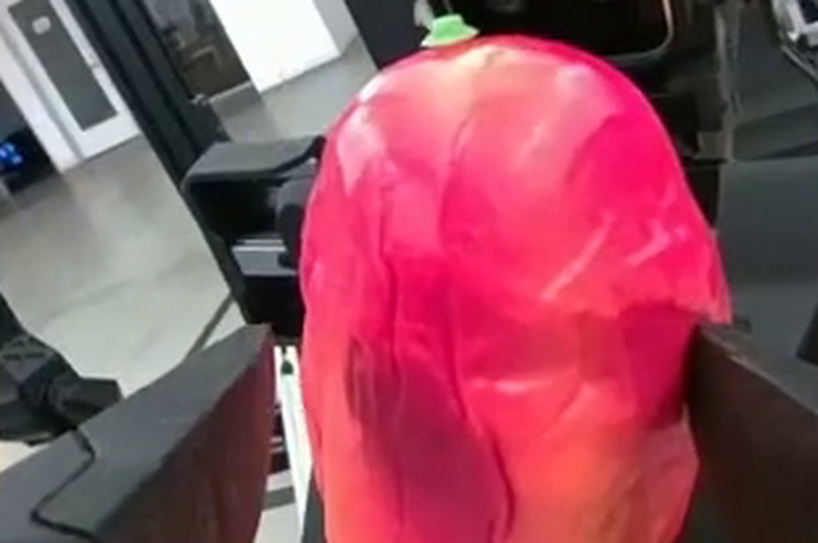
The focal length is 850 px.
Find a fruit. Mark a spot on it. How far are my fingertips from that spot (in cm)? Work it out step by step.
Where the fingertips would meet: at (472, 357), depth: about 10.9 cm
Fruit: at (507, 367), depth: about 9.8 cm
Ahead = object depth - fingertip depth = 9.8 - 10.9 = -1.1 cm
Right of the fingertips: about 0.3 cm
Down from the fingertips: about -0.1 cm
Total distance = sqrt(ahead^2 + right^2 + down^2) = sqrt((-1.1)^2 + 0.3^2 + (-0.1)^2) = 1.1 cm
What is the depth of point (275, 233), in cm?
21.0
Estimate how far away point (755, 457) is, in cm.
8.7
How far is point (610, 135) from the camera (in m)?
0.10
